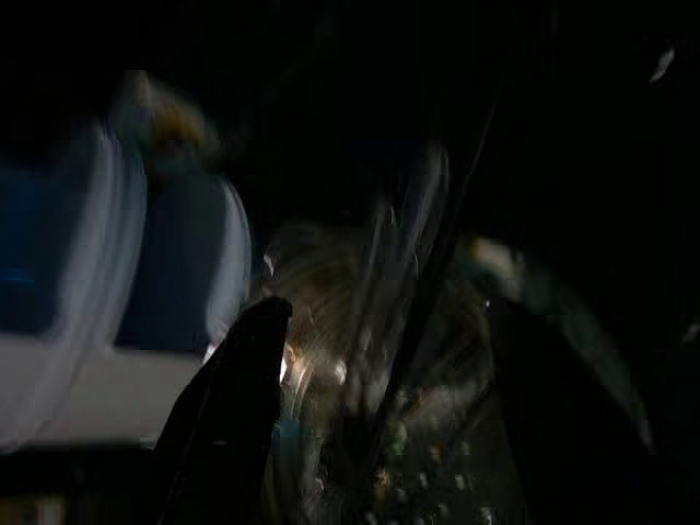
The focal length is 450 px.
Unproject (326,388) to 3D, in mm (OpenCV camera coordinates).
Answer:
(-10, 56, 193)

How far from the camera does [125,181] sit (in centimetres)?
28.7

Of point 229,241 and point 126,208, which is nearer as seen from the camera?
point 126,208

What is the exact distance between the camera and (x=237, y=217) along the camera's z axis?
0.360m

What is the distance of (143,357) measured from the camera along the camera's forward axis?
0.964ft

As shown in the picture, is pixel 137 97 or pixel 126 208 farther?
pixel 137 97

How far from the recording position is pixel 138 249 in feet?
0.950

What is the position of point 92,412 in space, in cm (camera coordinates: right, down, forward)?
(-18.1, 10.9, 31.3)

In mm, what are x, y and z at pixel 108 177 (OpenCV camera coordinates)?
(-153, -51, 283)

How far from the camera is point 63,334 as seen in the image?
0.849 feet

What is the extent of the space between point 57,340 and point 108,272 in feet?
0.154

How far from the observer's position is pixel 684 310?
16.4 cm

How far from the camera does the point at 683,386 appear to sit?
0.156 m

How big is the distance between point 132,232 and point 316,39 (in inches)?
8.98

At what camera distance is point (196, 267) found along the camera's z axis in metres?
0.374

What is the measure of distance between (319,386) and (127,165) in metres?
0.202

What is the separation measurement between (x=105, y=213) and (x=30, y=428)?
0.155m

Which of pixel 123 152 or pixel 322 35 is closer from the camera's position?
pixel 123 152

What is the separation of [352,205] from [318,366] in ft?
0.456

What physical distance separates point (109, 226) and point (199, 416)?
239mm

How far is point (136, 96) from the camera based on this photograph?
40.9 cm
